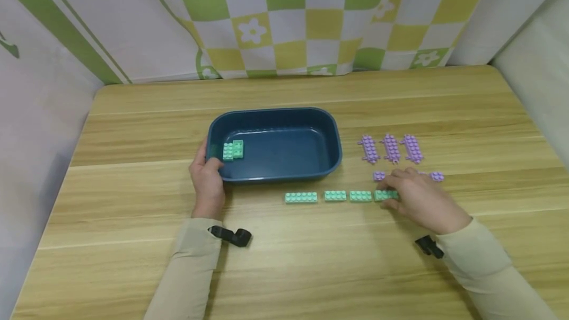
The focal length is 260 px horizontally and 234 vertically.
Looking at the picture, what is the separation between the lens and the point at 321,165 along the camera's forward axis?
515mm

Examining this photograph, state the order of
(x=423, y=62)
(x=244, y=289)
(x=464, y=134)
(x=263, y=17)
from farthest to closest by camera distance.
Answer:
(x=423, y=62)
(x=464, y=134)
(x=263, y=17)
(x=244, y=289)

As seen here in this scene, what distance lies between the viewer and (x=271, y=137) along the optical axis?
536 mm

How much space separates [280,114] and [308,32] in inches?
7.98

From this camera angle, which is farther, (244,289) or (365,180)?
(365,180)

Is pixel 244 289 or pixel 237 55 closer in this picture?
pixel 244 289

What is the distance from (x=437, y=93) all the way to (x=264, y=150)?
1.468ft

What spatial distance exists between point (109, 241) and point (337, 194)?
41.6 centimetres

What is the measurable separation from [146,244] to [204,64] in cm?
44.6

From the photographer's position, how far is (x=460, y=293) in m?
0.409

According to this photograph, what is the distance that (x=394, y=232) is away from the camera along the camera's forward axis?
1.489ft

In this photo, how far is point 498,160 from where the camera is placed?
506 mm

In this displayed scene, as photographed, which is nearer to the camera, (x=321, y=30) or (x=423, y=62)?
(x=321, y=30)

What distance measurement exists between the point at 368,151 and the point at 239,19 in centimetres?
38.2

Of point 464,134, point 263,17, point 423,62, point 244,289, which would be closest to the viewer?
point 244,289

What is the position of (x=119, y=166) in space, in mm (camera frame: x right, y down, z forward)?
(-331, 14, 525)

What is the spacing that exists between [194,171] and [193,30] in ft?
1.032

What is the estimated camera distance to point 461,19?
0.506m

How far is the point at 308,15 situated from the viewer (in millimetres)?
492

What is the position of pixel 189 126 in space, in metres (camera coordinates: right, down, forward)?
(-0.211, -0.083, 0.572)

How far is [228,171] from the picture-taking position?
1.709ft

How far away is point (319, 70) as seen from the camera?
614 millimetres

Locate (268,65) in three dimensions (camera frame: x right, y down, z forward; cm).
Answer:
(-3.6, -24.1, 58.1)
